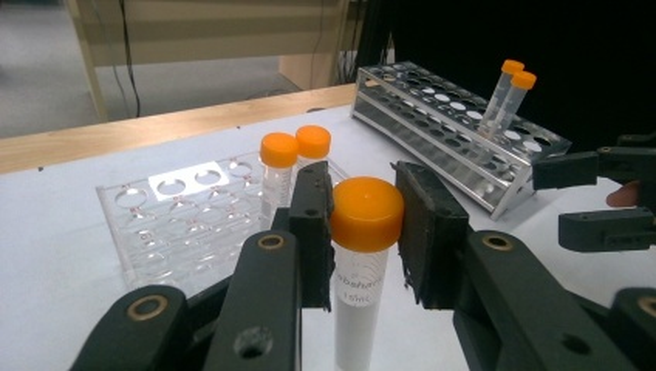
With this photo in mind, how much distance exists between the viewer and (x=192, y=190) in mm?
218

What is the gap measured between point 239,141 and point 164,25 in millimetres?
1222

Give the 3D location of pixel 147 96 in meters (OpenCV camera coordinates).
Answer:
(-0.994, -0.493, 1.846)

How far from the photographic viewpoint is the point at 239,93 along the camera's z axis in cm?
204.2

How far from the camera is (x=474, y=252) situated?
70 mm

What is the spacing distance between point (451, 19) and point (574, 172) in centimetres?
109.6

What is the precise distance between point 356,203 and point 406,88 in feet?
1.141

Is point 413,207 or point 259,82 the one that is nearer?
point 413,207

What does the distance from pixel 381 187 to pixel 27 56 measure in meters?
2.747

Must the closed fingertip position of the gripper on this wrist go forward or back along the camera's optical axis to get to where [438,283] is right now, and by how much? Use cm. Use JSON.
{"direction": "back", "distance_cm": 2.9}

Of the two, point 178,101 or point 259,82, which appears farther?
point 259,82

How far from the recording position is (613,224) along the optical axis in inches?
6.92

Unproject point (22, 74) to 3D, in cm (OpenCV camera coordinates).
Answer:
(-166.6, -60.5, 182.1)

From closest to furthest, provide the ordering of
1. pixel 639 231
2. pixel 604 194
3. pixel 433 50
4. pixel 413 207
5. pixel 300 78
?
pixel 413 207, pixel 639 231, pixel 604 194, pixel 433 50, pixel 300 78

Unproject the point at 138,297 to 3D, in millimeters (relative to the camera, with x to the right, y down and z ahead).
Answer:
(-34, 20, 60)

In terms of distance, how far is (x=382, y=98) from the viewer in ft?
1.479

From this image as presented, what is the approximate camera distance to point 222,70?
2.285m

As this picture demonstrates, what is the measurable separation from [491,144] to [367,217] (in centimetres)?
28.5

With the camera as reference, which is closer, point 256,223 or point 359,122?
point 256,223

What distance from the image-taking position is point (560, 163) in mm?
241

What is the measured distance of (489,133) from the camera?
35.1 centimetres

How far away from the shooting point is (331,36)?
5.753 ft

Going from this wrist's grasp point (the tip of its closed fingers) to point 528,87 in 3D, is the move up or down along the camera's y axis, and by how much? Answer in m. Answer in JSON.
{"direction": "up", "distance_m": 0.102}

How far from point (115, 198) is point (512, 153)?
33.0cm

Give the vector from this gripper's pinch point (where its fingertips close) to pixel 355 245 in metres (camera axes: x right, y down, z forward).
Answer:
(-0.002, 0.015, -0.014)

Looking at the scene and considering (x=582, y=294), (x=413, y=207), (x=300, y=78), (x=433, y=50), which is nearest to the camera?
(x=413, y=207)

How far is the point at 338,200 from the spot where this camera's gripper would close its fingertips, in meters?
0.012
